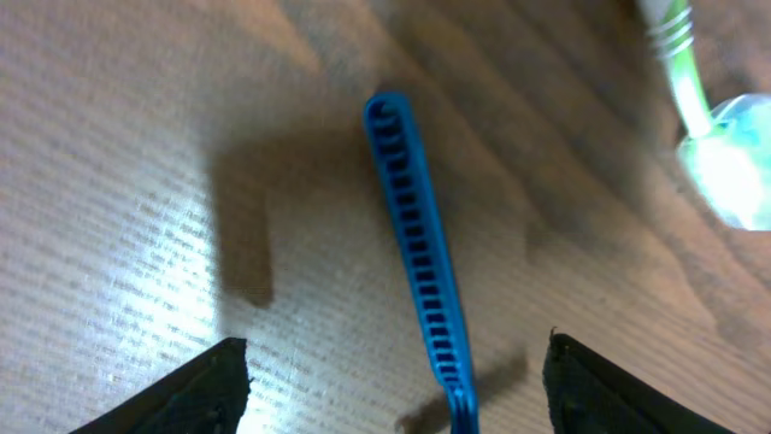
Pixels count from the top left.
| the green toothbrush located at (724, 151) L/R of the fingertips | right |
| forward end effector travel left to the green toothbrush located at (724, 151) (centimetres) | 4.1 |
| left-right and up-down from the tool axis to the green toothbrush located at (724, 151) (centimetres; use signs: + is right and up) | 10.0, 4.0 |
